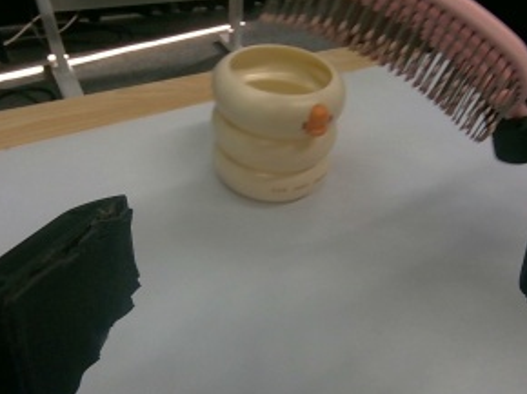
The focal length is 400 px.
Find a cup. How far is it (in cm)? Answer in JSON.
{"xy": [278, 126], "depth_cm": 27.3}
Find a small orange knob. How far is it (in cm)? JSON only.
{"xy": [318, 118], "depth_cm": 27.4}
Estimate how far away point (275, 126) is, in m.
0.273
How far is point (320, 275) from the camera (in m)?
0.287
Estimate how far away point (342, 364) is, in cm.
24.3
